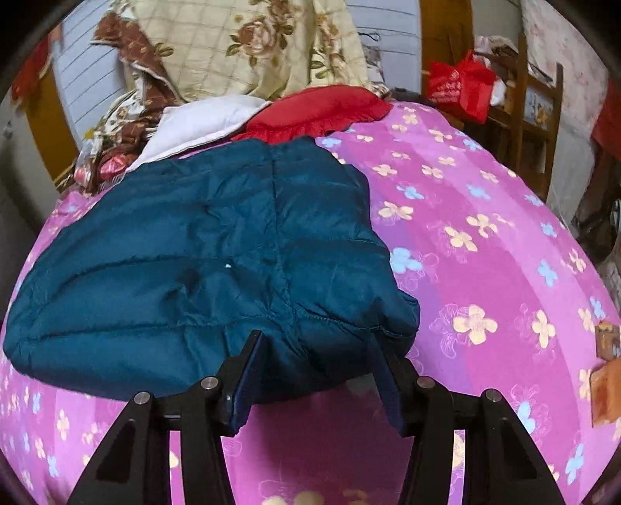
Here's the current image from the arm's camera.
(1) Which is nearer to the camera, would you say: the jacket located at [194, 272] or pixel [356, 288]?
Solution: pixel [356, 288]
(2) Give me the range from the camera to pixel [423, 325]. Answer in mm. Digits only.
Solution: 175
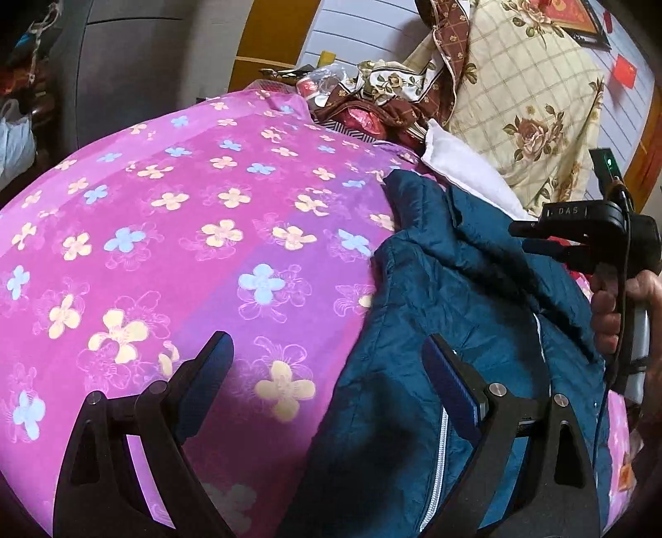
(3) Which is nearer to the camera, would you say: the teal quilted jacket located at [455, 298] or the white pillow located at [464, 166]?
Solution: teal quilted jacket
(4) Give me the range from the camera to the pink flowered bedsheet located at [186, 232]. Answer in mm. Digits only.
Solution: 211
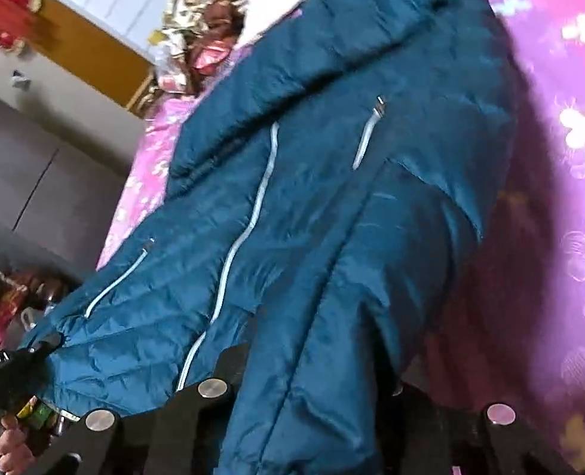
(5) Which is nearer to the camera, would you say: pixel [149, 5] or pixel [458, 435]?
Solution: pixel [458, 435]
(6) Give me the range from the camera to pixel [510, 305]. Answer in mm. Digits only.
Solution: 168
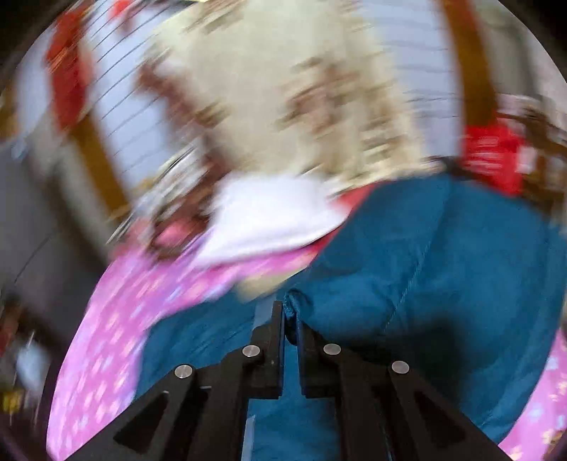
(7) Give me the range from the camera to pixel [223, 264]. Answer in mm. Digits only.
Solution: 624
